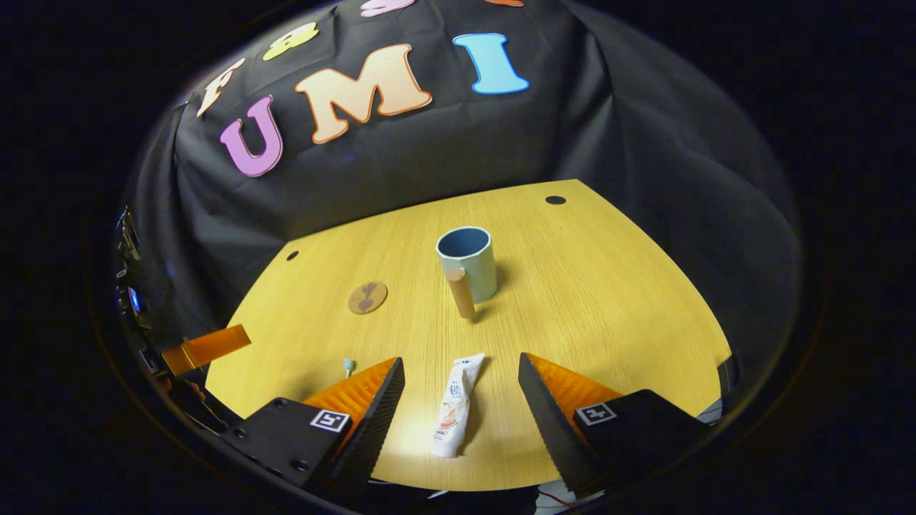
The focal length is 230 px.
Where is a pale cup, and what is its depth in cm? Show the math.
Location: (467, 262)
Edge pixels: (443, 270), (494, 260)
Apparent span = sqrt((494 - 443)^2 + (270 - 260)^2) = 52 px
Physical span ≈ 6.8 cm
Depth = focal length * physical span / apparent span = 230 * 6.8 / 52 = 30.1 cm
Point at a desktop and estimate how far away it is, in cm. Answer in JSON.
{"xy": [608, 300], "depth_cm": 27.7}
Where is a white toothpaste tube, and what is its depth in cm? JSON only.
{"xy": [454, 405], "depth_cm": 20.1}
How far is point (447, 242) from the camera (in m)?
0.335
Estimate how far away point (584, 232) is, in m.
0.411
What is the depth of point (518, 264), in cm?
38.3
